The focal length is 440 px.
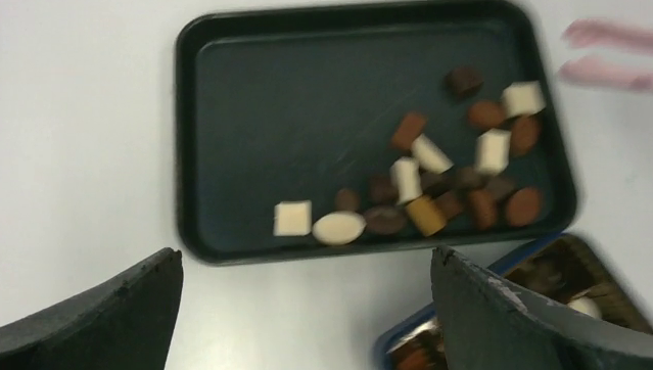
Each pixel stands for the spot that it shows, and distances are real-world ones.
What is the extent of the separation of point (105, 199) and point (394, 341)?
0.27 m

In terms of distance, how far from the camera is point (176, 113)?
38.9 cm

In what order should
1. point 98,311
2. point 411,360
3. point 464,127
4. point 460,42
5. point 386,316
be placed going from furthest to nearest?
point 460,42 > point 464,127 > point 386,316 > point 411,360 > point 98,311

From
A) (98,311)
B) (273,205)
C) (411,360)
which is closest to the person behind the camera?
(98,311)

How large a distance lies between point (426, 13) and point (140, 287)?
1.353 feet

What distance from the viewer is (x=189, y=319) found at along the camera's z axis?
35.6cm

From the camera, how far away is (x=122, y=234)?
14.77 inches

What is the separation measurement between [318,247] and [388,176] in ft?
0.30

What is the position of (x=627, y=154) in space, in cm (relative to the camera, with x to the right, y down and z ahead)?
(27.9, -2.8, 41.6)

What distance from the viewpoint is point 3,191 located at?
383mm

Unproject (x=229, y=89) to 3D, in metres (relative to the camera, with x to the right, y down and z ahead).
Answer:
(-0.093, -0.091, 0.422)

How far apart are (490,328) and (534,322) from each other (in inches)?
0.68

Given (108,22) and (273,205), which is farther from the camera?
(108,22)

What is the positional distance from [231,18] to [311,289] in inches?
10.41

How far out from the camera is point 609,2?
46.8 centimetres

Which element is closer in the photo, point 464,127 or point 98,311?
point 98,311

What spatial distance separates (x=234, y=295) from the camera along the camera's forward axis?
0.36 metres

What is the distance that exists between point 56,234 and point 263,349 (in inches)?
8.10

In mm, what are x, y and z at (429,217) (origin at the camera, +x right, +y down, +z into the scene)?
(86, 27, 371)

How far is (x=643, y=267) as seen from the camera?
1.258 feet

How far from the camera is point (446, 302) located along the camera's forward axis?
130 mm

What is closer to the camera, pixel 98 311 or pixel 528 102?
pixel 98 311

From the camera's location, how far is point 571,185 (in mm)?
380
